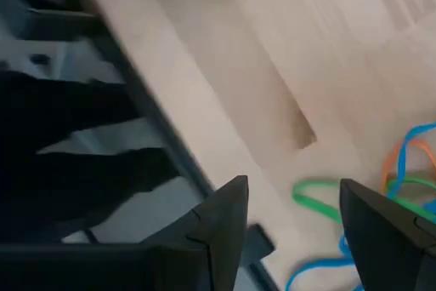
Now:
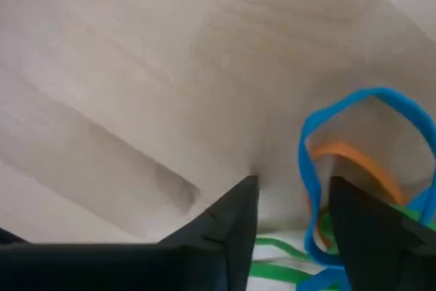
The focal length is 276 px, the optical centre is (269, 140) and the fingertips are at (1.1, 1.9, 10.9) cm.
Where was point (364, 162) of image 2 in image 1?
[434, 161]
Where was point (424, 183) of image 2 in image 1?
out of view
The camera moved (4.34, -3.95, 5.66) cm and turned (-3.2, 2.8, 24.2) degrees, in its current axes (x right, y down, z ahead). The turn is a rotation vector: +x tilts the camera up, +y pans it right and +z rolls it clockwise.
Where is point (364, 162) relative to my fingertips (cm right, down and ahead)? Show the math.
Same point in image 1: (434, 161)
Lens distortion: small
Without the rotation = (434, 161) rotated by (3.2, -2.8, -24.2) degrees = (408, 81)
Shift in y = 81 - 162 = -81 px
Pixels from centre = 81 - 140 = -59 px
Depth = (focal length * move down - pixels from centre * move ahead) / shift = (276 * (-3.95) - (-59) * 5.66) / (-81) = (-1090.2 - (-333.94)) / (-81) = -756.26 / (-81) = 9.3 cm
Right of the camera = (x - centre x) * depth / focal length = (364 - 269) * 9.3 / 276 = 3.2 cm
Down from the camera = (y - centre y) * depth / focal length = (162 - 140) * 9.3 / 276 = 0.7 cm
Offset = (right, down, depth) - fingertips = (3.2, 0.7, 9.3) - (1.1, 1.9, 10.9) = (2.1, -1.2, -1.6) cm
Is that point where the fingertips would close? maybe
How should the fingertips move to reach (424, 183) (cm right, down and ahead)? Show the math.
Same point in image 1: out of view, so can't triangulate
Depth ~ 9.5 cm
Right of the camera = (x - centre x) * depth / focal length = (424 - 269) * 9.5 / 276 = 5.3 cm
Down from the camera = (y - centre y) * depth / focal length = (183 - 140) * 9.5 / 276 = 1.5 cm
Offset = (right, down, depth) - fingertips = (5.3, 1.5, 9.5) - (1.1, 1.9, 10.9) = (4.2, -0.4, -1.4) cm
Is that point where the fingertips would close? maybe
